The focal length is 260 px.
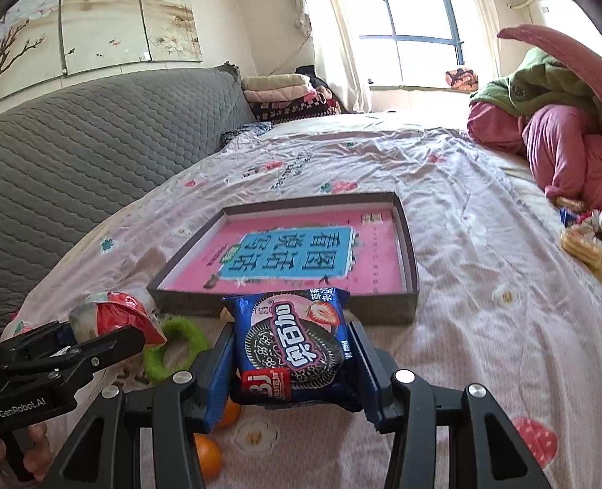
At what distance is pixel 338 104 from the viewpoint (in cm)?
227.6

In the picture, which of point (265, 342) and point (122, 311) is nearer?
point (265, 342)

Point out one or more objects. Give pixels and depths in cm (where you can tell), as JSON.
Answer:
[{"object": "shallow grey box", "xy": [380, 313], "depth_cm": 20.3}, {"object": "blue cookie packet", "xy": [293, 344], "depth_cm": 9.7}, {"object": "pink book", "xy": [297, 253], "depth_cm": 32.3}, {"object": "green ring", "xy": [173, 344]}, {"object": "grey headboard", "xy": [89, 146], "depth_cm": 60.3}]

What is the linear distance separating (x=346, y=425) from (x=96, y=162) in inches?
38.45

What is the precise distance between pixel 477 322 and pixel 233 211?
41.1 cm

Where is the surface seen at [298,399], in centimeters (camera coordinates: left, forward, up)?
(0.1, 8.5, -5.9)

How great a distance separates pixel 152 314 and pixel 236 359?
9.34 inches

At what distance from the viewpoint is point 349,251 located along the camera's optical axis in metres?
0.307

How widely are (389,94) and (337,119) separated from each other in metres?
1.428

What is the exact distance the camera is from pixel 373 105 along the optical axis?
2414 millimetres

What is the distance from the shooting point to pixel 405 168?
527 mm

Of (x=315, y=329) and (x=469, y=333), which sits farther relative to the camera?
(x=469, y=333)

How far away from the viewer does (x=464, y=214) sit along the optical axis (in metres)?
0.338

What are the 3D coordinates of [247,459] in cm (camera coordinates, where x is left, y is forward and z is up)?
(3.7, 12.7, -14.9)

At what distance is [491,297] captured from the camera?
20.3 centimetres

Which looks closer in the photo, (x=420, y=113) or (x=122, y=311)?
(x=122, y=311)

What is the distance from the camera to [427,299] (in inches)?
8.61

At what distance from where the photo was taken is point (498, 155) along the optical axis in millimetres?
574
